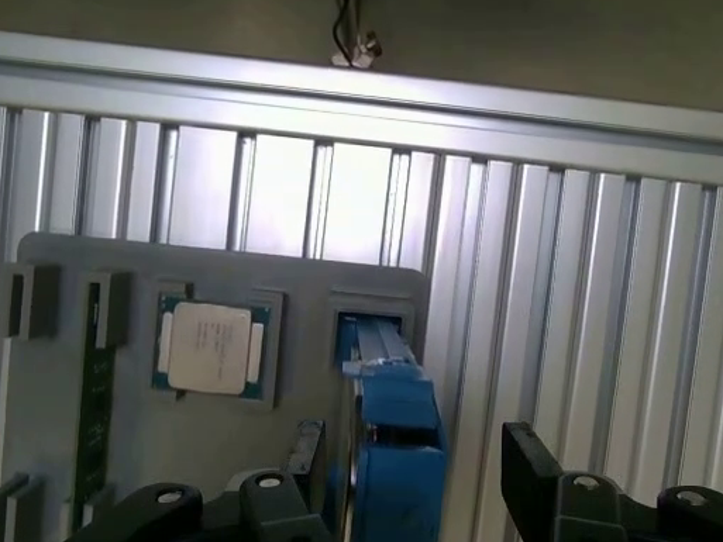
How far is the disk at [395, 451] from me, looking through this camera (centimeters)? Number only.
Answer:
12.4
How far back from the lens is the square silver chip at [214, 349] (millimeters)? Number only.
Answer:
264
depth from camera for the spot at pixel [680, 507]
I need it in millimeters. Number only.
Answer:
95
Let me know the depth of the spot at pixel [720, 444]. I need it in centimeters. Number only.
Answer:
28.5
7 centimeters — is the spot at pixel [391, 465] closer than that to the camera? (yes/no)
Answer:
No.
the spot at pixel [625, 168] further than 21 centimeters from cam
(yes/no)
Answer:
Yes.
